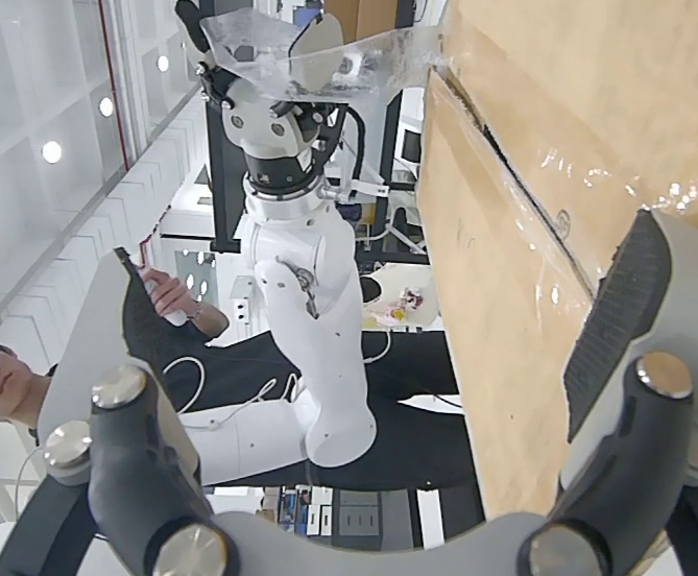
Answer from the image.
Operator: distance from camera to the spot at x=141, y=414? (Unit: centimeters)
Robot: About 8.3 cm.
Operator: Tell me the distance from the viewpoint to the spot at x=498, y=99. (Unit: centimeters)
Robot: Somewhere near 20.5 cm.
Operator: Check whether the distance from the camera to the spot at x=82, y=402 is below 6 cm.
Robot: No.
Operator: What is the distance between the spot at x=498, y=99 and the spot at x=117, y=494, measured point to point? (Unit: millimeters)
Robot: About 191 mm.
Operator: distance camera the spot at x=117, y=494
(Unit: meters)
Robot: Roughly 0.073 m from the viewpoint.
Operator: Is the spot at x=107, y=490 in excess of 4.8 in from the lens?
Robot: No.
